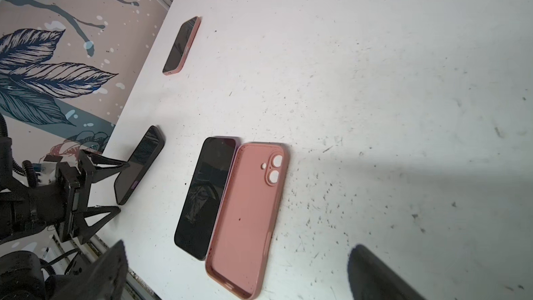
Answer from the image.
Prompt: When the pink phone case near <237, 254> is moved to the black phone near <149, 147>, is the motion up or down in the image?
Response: up

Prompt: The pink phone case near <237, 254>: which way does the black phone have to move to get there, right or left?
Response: right

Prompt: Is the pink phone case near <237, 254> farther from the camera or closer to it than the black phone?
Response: closer

